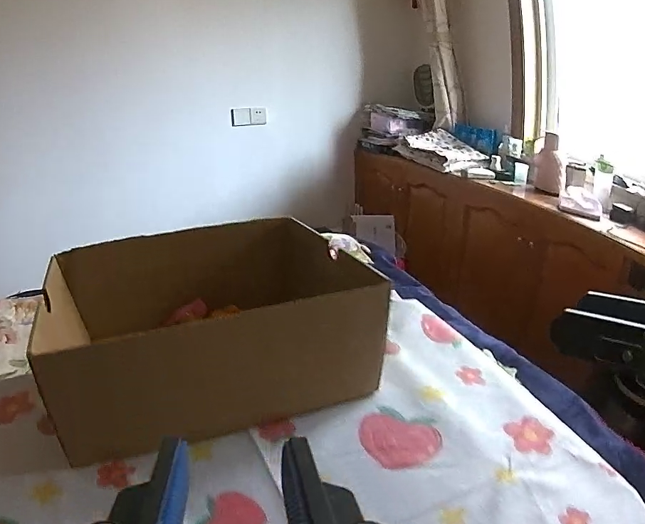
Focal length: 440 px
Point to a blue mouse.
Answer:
No blue mouse visible.
If I'm looking through this camera, how far away is the box at x=212, y=350?
Answer:
320 millimeters.
I want to know how far the bed at x=490, y=471 is from the spot at x=11, y=462.
Answer:
437 millimeters.
